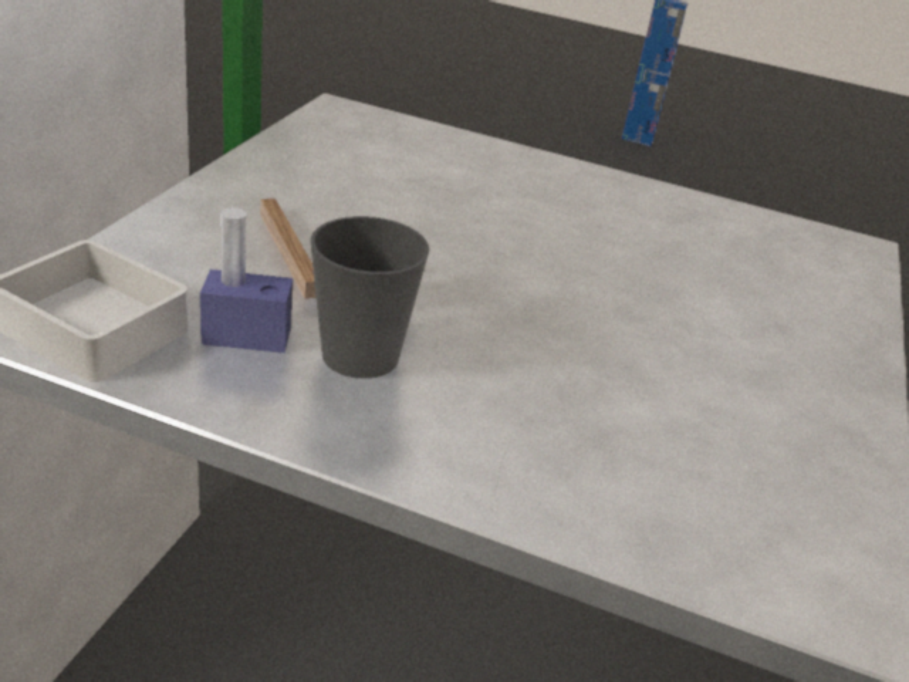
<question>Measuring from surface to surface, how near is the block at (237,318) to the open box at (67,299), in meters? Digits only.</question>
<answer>0.014</answer>
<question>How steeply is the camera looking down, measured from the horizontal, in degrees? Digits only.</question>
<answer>34</answer>
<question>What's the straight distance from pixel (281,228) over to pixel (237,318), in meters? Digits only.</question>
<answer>0.182</answer>
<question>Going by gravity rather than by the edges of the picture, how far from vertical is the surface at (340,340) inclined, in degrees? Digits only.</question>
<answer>8</answer>
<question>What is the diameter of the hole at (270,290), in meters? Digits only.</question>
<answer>0.016</answer>
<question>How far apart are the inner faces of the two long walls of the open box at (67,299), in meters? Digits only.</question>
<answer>0.093</answer>
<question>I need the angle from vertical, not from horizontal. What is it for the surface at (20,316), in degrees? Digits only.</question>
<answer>0</answer>
